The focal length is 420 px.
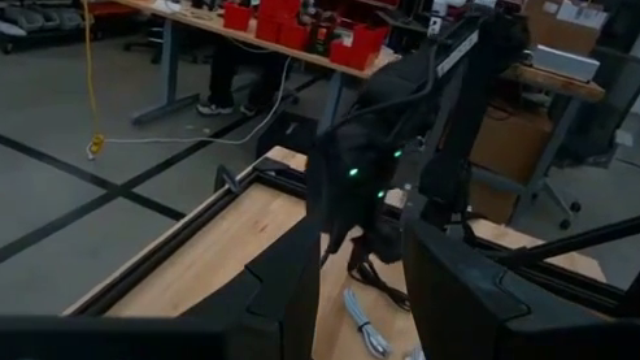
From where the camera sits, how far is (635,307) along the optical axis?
704 mm

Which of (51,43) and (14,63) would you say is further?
(51,43)

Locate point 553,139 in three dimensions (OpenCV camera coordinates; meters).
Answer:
(1.211, -0.209, 2.131)

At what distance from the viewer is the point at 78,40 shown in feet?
13.38

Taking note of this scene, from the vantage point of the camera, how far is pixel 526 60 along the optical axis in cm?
208.3

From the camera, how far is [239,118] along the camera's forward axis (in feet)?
10.96

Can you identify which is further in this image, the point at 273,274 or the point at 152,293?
the point at 152,293

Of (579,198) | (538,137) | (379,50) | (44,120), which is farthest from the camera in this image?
(579,198)

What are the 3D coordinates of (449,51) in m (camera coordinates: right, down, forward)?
(0.164, -0.162, 0.521)

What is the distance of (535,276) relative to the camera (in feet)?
2.49

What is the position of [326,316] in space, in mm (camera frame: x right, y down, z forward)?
(10, 192, 598)

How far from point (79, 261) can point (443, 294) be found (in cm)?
195.9

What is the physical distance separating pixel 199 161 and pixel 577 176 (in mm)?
3238

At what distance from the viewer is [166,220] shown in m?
2.09

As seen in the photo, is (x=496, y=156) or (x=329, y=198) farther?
(x=496, y=156)

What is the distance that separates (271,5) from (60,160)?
1.44 meters

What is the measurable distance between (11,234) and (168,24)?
1.66 meters

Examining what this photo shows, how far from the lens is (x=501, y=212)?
7.871 feet

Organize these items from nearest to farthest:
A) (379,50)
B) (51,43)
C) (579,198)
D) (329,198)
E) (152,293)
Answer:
(329,198), (152,293), (379,50), (579,198), (51,43)

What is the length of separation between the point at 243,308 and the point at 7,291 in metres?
1.89

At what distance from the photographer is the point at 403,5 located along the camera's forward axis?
3.77 meters

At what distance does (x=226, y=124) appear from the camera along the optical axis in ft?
10.49

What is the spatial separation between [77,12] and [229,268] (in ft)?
14.29
